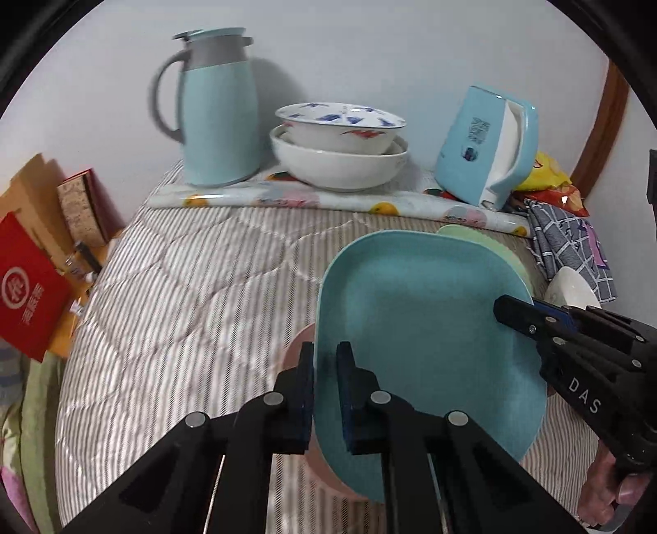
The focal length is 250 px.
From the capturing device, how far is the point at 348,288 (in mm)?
154

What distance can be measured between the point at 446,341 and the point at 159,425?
0.767 feet

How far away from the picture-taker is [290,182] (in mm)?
331

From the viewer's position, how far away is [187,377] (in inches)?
7.19

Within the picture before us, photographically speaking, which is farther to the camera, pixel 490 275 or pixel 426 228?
pixel 426 228

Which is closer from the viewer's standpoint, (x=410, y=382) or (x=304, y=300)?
(x=410, y=382)

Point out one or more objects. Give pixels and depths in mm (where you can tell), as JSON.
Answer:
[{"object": "blue square plate", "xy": [419, 329], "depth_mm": 156}, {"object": "pink plate", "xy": [296, 345]}]

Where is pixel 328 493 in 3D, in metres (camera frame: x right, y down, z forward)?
(0.003, 0.152, 0.139)

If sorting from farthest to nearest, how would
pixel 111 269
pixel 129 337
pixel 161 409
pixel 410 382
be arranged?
pixel 111 269, pixel 129 337, pixel 161 409, pixel 410 382

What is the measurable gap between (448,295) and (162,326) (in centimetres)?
25.1

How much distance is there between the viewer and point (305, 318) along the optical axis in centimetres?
22.6

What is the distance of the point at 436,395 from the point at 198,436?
0.138 m

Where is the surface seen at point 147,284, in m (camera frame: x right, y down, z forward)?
(-0.197, -0.001, 0.231)

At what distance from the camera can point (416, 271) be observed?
163 mm

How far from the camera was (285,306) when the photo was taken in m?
0.232

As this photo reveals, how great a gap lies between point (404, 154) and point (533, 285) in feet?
0.864

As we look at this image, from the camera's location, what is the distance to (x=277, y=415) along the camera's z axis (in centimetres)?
7.3

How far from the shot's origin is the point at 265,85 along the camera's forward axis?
321mm
